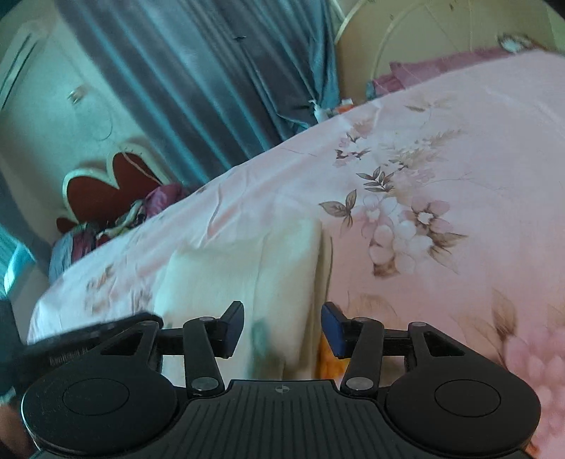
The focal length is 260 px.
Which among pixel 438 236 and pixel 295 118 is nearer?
pixel 438 236

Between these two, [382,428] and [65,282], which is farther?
[65,282]

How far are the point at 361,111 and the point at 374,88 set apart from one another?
3.559ft

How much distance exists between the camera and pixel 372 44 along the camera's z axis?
1.07m

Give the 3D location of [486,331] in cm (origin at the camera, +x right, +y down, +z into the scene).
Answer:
(13.9, 6.0, 13.3)

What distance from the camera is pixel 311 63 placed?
3.836 feet

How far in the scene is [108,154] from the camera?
149.3 centimetres

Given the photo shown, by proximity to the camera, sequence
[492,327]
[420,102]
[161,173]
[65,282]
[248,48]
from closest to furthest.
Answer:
[492,327], [420,102], [65,282], [248,48], [161,173]

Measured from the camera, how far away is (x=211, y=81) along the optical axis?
121.6 centimetres

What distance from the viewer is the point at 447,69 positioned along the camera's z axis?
0.95 metres

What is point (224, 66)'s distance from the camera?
3.698ft

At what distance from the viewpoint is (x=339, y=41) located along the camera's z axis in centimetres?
107.1

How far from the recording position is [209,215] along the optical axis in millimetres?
419

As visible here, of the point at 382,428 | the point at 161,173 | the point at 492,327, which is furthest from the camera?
the point at 161,173

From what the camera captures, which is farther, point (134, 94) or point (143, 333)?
point (134, 94)

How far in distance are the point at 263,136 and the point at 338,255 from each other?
1.34 meters

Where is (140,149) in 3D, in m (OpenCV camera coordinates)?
(-0.954, -0.635, 1.497)

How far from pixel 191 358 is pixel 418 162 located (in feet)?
0.99

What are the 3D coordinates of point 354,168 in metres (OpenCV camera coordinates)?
(0.093, -0.097, 0.322)

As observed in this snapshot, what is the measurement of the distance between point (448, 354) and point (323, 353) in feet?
0.37

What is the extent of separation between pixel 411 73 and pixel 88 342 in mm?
1569

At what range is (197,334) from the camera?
0.08 m

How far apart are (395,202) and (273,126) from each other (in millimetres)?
1325
